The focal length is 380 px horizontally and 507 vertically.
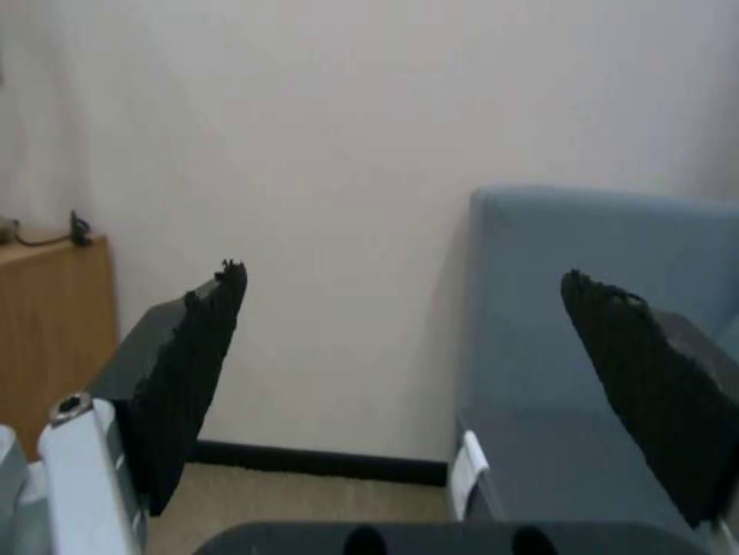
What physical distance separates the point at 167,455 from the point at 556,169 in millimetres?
883

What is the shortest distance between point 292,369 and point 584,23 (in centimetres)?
85.9

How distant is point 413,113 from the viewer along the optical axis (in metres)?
0.809

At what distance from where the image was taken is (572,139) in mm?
800

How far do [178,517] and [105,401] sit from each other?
91.8 cm

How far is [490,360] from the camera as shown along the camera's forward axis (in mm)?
705

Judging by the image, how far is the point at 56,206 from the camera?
88.2cm

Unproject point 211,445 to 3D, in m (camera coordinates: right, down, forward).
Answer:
(-0.407, 0.322, 0.959)

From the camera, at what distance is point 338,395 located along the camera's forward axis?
0.928 meters

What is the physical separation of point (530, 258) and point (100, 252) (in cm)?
92.0

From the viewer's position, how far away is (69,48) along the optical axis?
0.824m

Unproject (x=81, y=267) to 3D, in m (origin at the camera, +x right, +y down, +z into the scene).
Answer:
(-0.615, -0.019, 0.795)

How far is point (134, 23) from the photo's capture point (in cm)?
80.8

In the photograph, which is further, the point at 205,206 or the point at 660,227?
the point at 205,206

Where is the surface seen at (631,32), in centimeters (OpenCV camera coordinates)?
(53.7, -37.8, 75.9)

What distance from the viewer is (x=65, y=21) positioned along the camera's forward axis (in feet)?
2.674

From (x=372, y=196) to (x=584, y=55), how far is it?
49.2 centimetres

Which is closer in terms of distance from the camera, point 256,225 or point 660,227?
point 660,227

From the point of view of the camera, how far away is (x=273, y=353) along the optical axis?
0.918 metres
